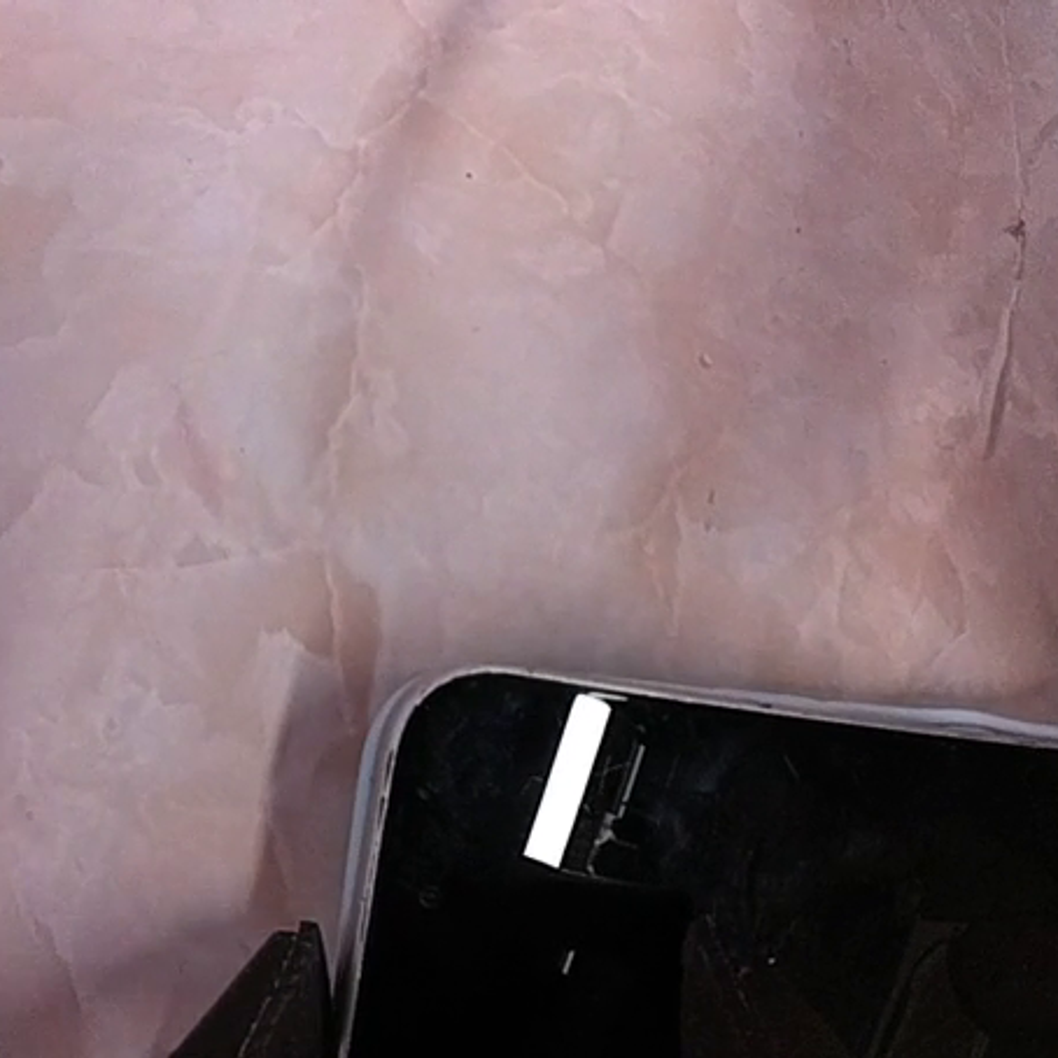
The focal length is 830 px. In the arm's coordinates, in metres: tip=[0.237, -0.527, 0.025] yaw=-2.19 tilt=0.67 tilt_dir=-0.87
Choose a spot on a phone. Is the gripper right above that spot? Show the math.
Phone: pixel (635, 898)
Spot straight below the gripper: (488, 946)
Gap right in the image ≈ 0.022 m
Gap up in the image ≈ 0.006 m
Image right, in the arm's axes = (cos(yaw), sin(yaw)) = (cos(-2.19), sin(-2.19)) = (-0.580, -0.814)
Image up, in the arm's axes = (-sin(yaw), cos(yaw)) = (0.814, -0.580)
Move = gap right * image right + gap up * image up = 0.022 * (-0.580, -0.814) + 0.006 * (0.814, -0.580) = (-0.008, -0.021) m
Target = tip + move = (0.237, -0.527) + (-0.008, -0.021) = (0.229, -0.548) m
Length of the move = sqrt((-0.008)^2 + (-0.021)^2) = 0.022 m
Lined up (within 0.02 m)? 0.022 >= 0.02, so no
